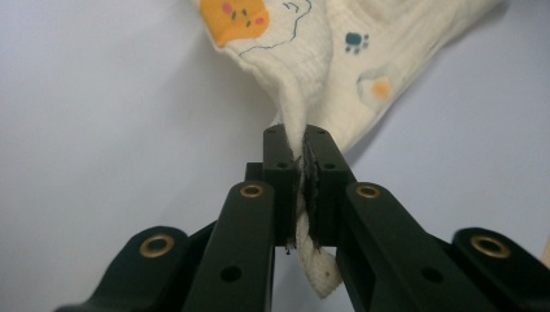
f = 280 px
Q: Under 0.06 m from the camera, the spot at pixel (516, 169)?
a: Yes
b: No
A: b
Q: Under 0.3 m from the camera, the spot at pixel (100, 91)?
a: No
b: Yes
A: b
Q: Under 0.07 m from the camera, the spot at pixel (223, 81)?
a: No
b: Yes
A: a
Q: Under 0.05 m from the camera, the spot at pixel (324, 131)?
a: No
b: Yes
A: a
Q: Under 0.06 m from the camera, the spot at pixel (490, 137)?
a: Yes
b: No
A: b
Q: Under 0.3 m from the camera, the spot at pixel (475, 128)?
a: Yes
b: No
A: a
